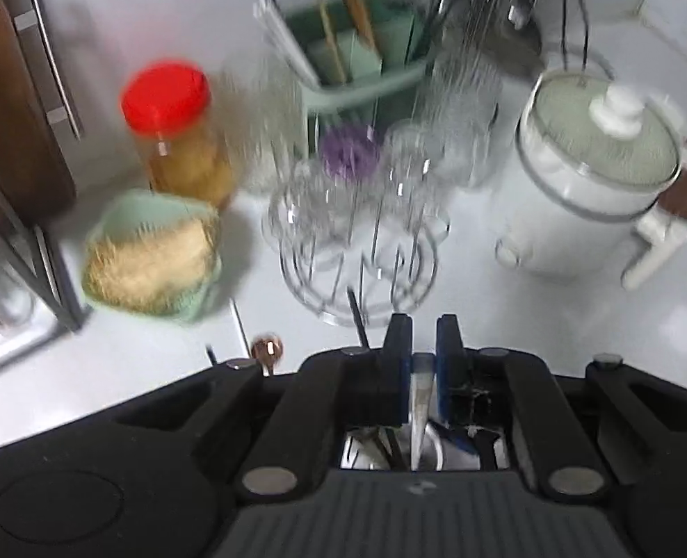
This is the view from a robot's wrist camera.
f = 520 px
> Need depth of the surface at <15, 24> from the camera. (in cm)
35.1
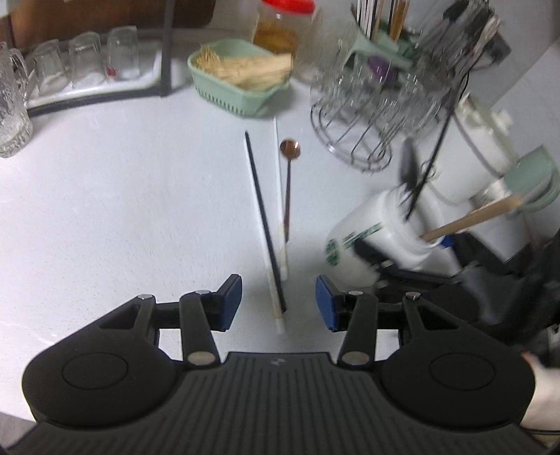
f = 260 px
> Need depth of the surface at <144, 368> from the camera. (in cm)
5.1
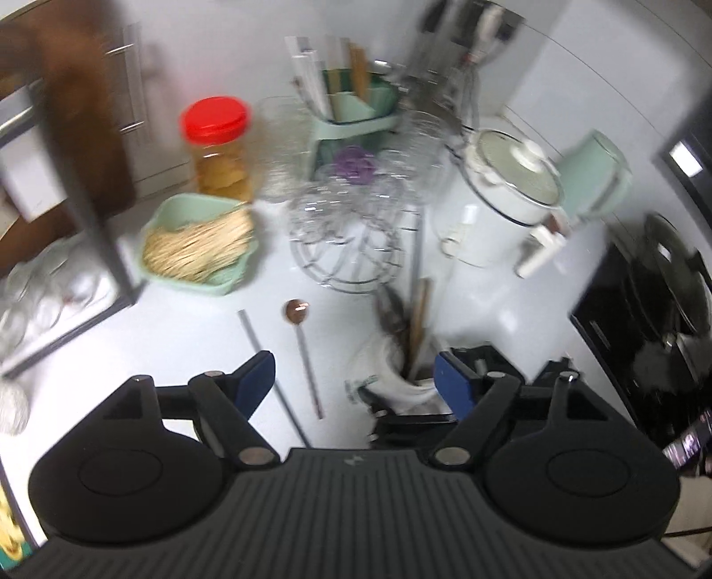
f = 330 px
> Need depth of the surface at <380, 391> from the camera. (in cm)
30.9
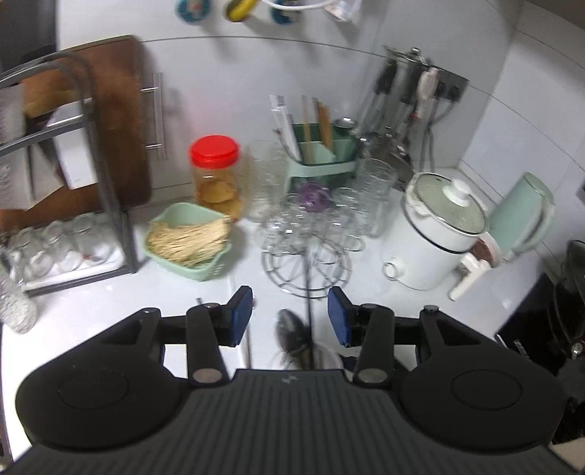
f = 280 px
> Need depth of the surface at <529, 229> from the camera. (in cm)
55.4
